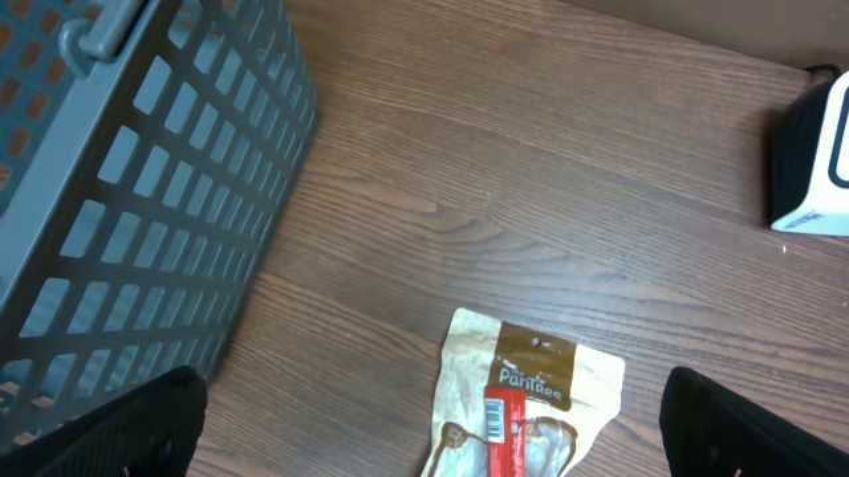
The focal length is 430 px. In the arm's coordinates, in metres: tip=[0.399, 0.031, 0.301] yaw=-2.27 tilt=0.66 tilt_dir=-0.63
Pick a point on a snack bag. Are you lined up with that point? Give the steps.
Snack bag: at (531, 396)
Going straight down, the gripper lands at: (440, 344)
Gap right in the picture: about 0.075 m
Gap up in the picture: about -0.040 m
Picture right, in the arm's axes = (cos(yaw), sin(yaw)) = (cos(-2.27), sin(-2.27)) = (-0.644, -0.765)
Picture up, in the arm's axes = (-sin(yaw), cos(yaw)) = (0.765, -0.644)
Move = gap right * picture right + gap up * picture up = 0.075 * (-0.644, -0.765) + (-0.040) * (0.765, -0.644) = (-0.079, -0.032) m
Target = tip + move = (0.399, 0.031) + (-0.079, -0.032) = (0.320, -0.001) m
Distance to move = sqrt((-0.079)^2 + (-0.032)^2) = 0.085 m
Lined up (within 0.02 m)? 0.085 >= 0.02, so no
